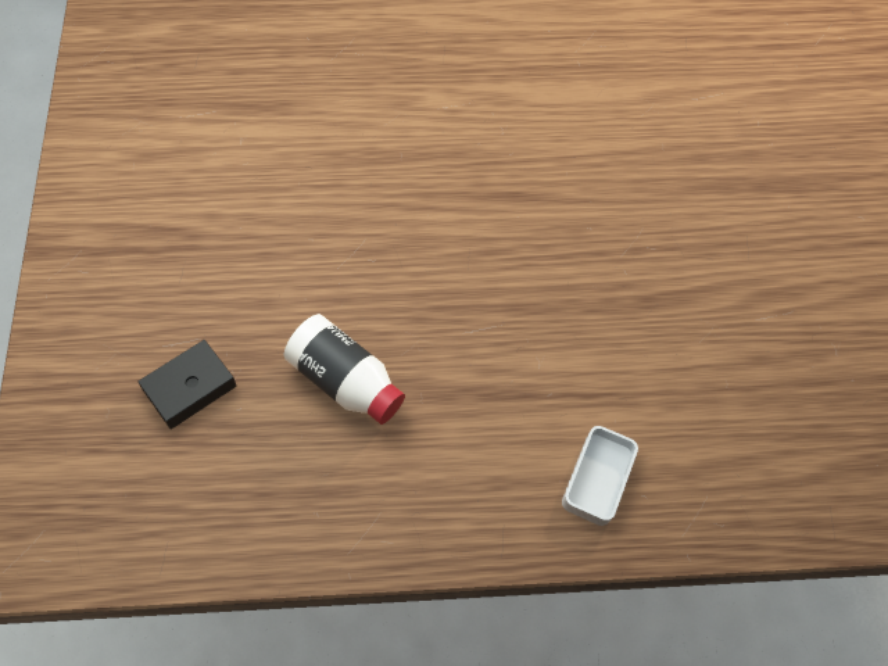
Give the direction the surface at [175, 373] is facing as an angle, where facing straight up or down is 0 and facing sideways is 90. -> about 0°
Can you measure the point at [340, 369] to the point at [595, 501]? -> about 21.9 cm
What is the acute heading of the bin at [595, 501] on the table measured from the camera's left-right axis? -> about 66°
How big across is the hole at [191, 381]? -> about 1.1 cm
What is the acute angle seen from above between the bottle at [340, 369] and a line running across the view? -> about 39°
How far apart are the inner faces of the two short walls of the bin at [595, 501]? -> about 6.6 cm
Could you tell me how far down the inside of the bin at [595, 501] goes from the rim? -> about 1.3 cm
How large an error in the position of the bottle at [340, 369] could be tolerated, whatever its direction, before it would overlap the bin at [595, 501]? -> about 14.1 cm
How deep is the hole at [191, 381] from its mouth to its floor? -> about 0.4 cm
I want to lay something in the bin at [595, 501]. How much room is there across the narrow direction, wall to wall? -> about 3.4 cm
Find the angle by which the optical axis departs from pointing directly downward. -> about 29°
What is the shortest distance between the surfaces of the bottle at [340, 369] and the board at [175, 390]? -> about 4.3 cm
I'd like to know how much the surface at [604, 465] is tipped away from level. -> about 0°
